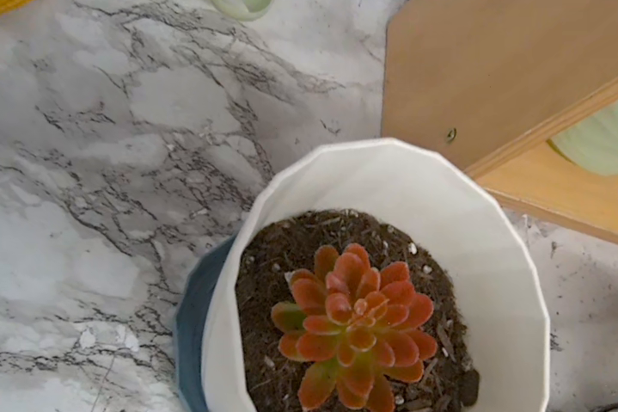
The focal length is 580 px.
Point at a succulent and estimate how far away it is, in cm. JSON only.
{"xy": [355, 316], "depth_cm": 22.5}
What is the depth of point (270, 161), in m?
0.349
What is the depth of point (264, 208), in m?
0.213
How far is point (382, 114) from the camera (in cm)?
39.8
